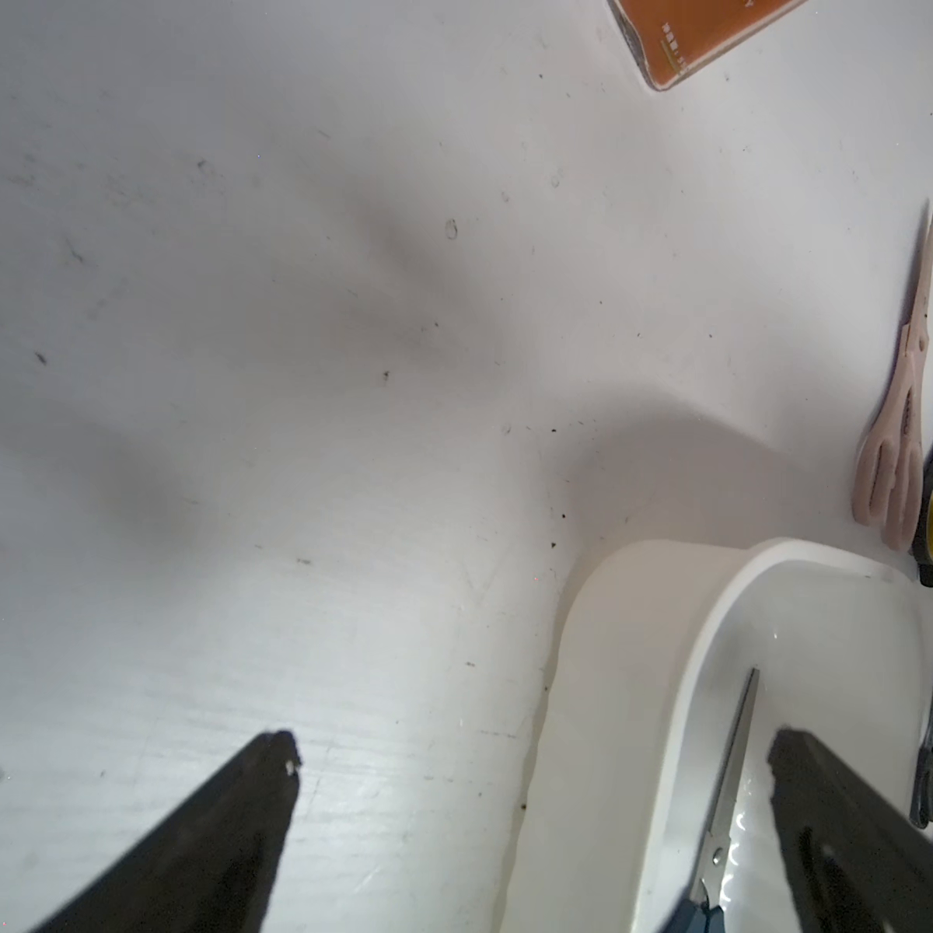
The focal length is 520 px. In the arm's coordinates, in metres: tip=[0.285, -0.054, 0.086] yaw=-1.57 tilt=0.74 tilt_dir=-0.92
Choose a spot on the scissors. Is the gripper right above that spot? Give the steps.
Scissors: at (889, 461)
Going straight down, the gripper lands at: (388, 627)
Gap right in the image ≈ 0.309 m
Gap up in the image ≈ 0.036 m
Image right, in the arm's axes = (cos(yaw), sin(yaw)) = (cos(-1.57), sin(-1.57)) = (0.001, -1.000)
Image up, in the arm's axes = (-sin(yaw), cos(yaw)) = (1.000, 0.001)
Move = gap right × image right + gap up × image up = 0.309 × (0.001, -1.000) + 0.036 × (1.000, 0.001) = (0.036, -0.309) m
Goal = tip + move = (0.285, -0.054) + (0.036, -0.309) = (0.321, -0.363) m
Distance to move = √(0.036² + (-0.309)²) = 0.311 m
Lined up (within 0.02 m)? 0.311 ≥ 0.02, so no
